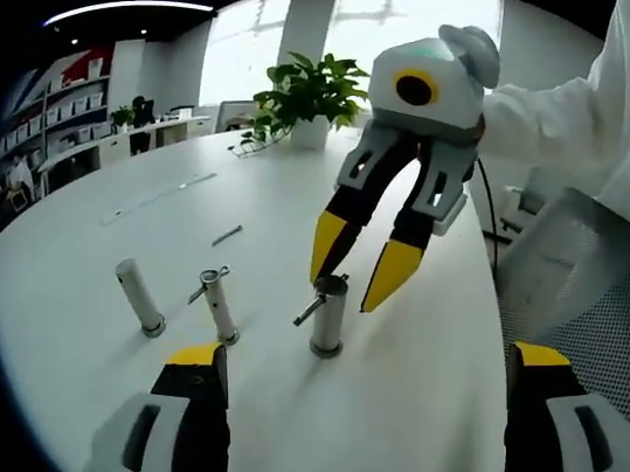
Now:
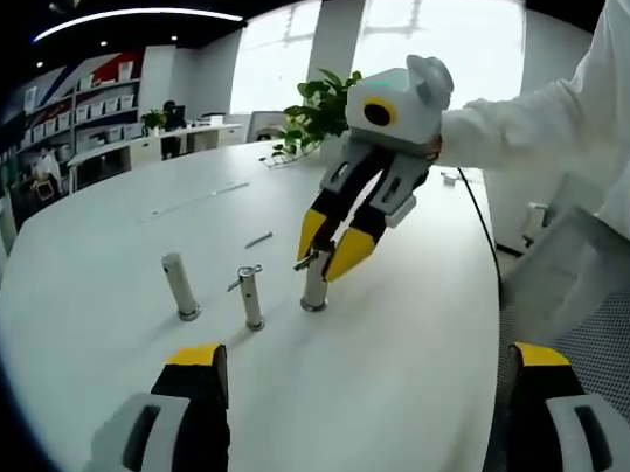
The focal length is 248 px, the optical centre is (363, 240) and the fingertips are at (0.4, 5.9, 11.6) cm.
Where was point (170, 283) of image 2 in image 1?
[127, 295]
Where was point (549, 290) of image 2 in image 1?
[542, 278]
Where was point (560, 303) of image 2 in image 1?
[556, 293]
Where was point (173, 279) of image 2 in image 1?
[130, 290]
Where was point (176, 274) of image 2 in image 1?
[132, 284]
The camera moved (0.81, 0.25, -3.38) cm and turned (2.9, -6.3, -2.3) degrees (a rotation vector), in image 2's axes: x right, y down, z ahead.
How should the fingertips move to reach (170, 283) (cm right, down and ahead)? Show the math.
Match in image 1: (127, 295)
Lens distortion: too large to triangulate
Depth ~ 16.9 cm
Right of the camera ~ -17.3 cm
Down from the camera ~ 3.8 cm
Offset = (right, down, depth) - fingertips = (-17.3, 3.8, 16.9) - (0.4, 5.9, 11.6) = (-17.7, -2.1, 5.3) cm
Between the fingers? no
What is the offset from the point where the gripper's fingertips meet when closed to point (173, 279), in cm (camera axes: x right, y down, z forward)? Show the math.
Match in image 1: (130, 290)
Lens distortion: too large to triangulate
Depth ~ 16.7 cm
Right of the camera ~ -16.5 cm
Down from the camera ~ 3.4 cm
Offset = (right, down, depth) - fingertips = (-16.5, 3.4, 16.7) - (0.4, 5.9, 11.6) = (-16.9, -2.5, 5.1) cm
Between the fingers? no
